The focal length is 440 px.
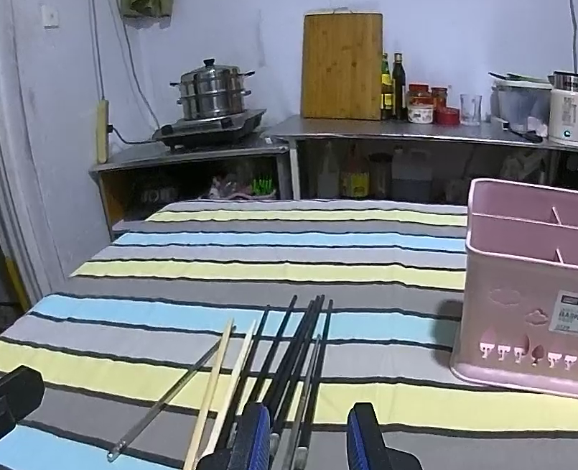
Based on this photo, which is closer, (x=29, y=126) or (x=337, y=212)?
(x=337, y=212)

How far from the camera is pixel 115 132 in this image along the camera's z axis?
64.23 inches

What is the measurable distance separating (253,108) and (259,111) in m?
0.154

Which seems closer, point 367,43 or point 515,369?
point 515,369

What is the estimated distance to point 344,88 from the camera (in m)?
1.668

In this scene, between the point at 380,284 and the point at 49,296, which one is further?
the point at 49,296

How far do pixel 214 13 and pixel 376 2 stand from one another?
668 mm

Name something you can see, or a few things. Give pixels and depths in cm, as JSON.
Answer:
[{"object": "pink utensil basket", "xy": [552, 306], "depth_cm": 27.0}, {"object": "chopsticks", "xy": [294, 371], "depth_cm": 35.0}]

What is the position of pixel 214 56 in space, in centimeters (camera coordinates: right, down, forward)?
(-32.0, -77.8, 178.5)

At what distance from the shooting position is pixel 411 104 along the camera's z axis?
160.6cm

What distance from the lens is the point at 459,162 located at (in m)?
1.625

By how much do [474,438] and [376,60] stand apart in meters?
1.583

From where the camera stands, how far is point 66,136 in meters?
1.378

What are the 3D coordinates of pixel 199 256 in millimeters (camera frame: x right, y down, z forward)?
(-119, 28, 585)

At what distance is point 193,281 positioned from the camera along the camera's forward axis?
1.706ft

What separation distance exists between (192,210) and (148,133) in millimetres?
1259

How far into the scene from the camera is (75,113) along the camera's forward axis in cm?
141.0

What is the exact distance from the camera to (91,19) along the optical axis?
1.428 meters
